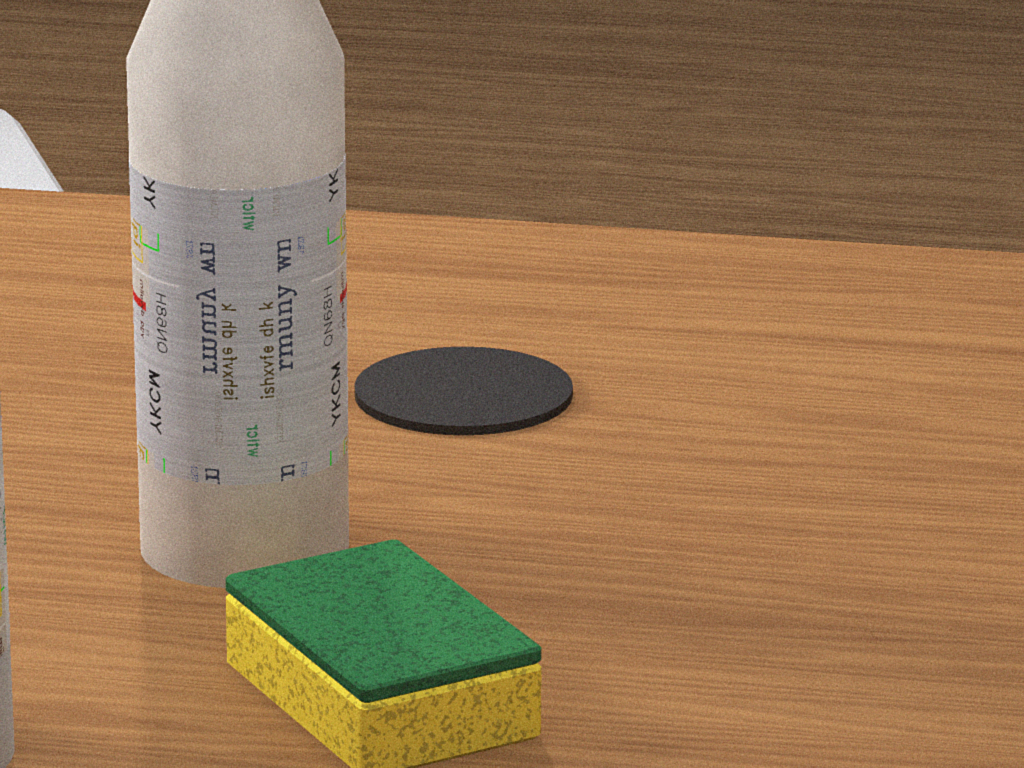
From where the picture was taken, the sponge @ (383, 657) is about 1.44 m away.
The photo places the surface at (138, 275) at a depth of 1.55 m.
The camera is separated from the surface at (514, 657) by 1.44 m.
Of the coaster @ (463, 390) and the surface at (805, 123), the one nearer the lens is the coaster @ (463, 390).
The depth of the surface at (1018, 290) is 1.87 m.
Relative to the camera, the surface at (333, 356) sits at a depth of 1.56 m.
